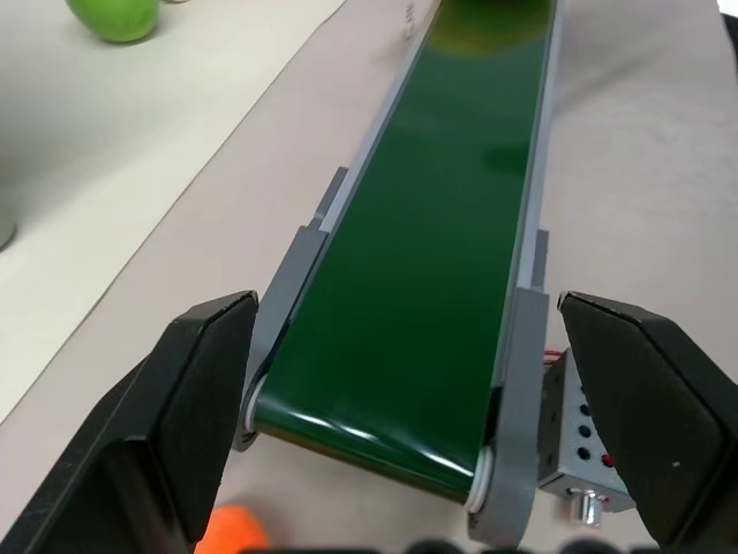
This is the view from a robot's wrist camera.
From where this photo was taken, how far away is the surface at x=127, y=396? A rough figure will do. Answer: The depth is 6 centimeters.
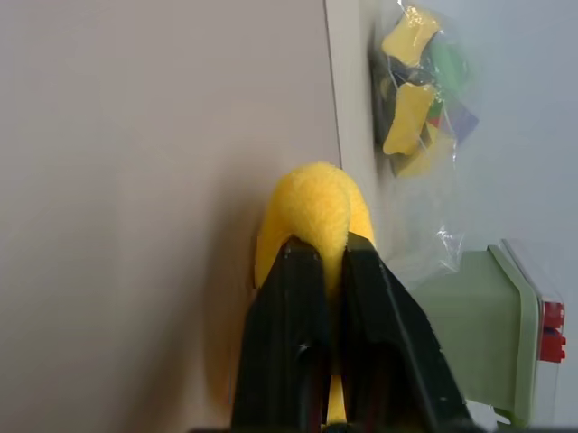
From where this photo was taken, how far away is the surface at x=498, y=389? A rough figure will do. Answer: The depth is 35 centimeters.
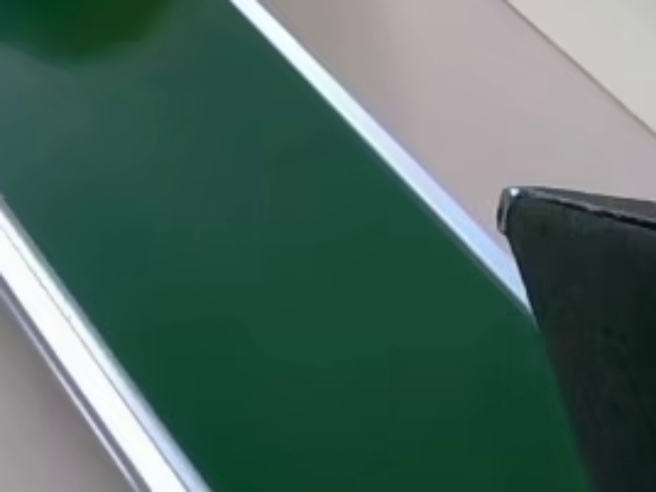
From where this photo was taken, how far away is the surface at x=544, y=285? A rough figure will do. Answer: The depth is 10 centimeters.
